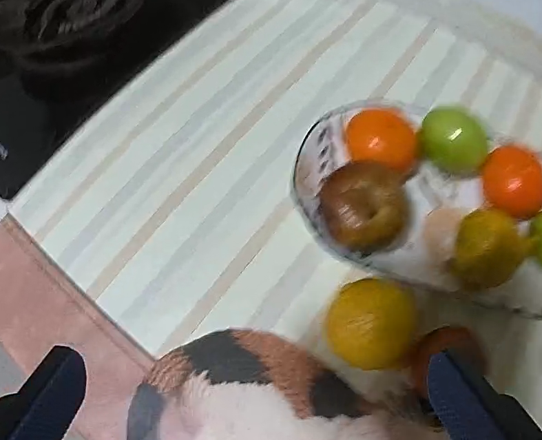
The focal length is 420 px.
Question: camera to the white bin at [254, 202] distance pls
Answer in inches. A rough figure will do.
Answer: No white bin visible

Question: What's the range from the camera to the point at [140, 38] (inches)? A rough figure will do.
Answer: 18 inches

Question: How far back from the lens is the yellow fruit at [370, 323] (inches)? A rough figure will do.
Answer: 10 inches

